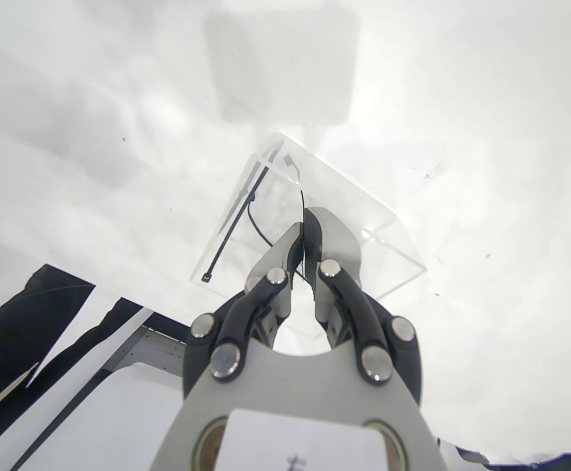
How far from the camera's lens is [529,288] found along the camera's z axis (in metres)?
0.145

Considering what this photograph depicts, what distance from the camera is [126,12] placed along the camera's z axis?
0.289 ft

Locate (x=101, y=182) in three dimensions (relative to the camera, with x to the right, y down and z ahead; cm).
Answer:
(-14.3, -2.7, 14.0)

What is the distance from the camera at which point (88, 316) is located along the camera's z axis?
1.395 meters

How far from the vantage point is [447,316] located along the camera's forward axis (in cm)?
17.2

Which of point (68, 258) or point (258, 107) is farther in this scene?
point (68, 258)

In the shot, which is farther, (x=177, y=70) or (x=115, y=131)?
(x=115, y=131)

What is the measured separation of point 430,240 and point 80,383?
1.497ft

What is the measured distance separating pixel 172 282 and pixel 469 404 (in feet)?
1.305

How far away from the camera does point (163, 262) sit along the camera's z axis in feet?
0.593

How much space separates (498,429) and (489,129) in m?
0.461

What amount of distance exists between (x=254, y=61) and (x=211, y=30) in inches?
0.84

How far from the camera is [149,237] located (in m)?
0.166

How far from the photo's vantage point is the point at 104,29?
9.2 centimetres

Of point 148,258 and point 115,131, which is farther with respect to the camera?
point 148,258

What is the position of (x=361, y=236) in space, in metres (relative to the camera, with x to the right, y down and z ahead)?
(0.041, 0.011, 0.138)

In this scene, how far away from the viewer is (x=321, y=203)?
0.418 ft

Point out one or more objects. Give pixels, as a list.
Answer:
- clear tray [393,250]
- thin black zip tie [302,196]
